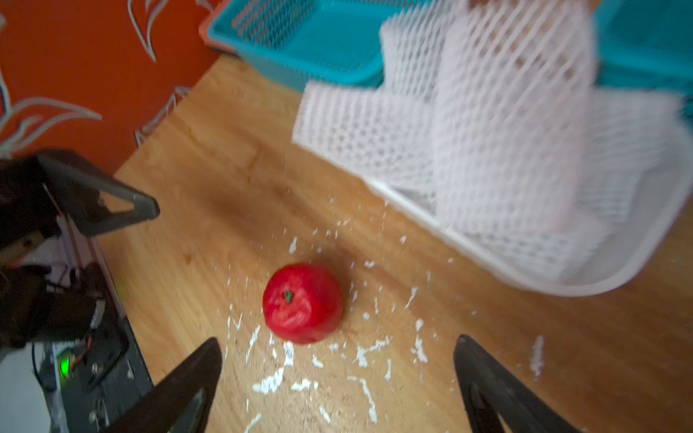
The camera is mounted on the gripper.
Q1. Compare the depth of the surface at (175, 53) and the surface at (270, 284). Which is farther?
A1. surface at (175, 53)

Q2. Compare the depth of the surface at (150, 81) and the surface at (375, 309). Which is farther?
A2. surface at (150, 81)

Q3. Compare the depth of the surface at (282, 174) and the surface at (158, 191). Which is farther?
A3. surface at (158, 191)

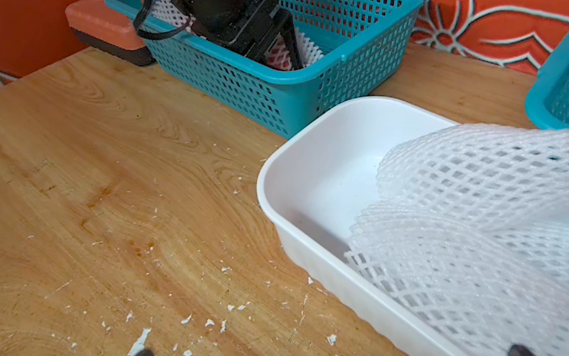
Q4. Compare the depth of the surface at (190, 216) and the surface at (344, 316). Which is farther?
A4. surface at (190, 216)

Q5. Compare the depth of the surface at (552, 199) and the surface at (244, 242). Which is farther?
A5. surface at (244, 242)

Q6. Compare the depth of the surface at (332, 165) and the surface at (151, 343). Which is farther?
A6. surface at (332, 165)

